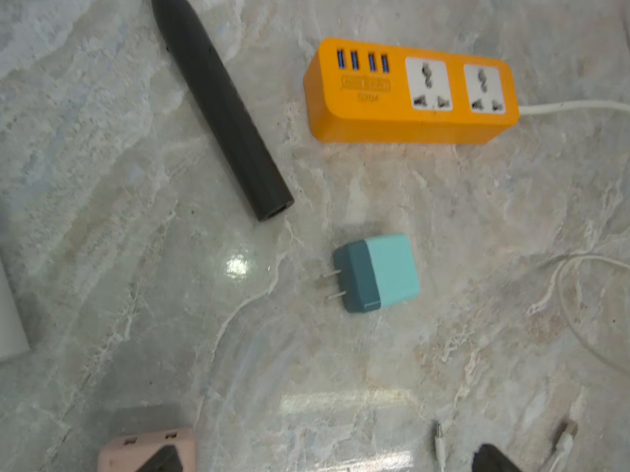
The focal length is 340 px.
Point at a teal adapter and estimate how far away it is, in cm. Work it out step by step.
Pixel: (372, 262)
Edge pixels: (339, 282), (414, 263)
Apparent size = sqrt((414 - 339)**2 + (282 - 263)**2) = 77 px
Physical size ~ 4.9 cm
Depth = focal length * physical size / apparent size = 340 * 4.9 / 77 = 21.6 cm
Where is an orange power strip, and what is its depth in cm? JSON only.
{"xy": [382, 93], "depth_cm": 22.0}
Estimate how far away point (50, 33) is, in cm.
18.7
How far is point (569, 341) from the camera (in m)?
0.292
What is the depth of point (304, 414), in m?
0.208
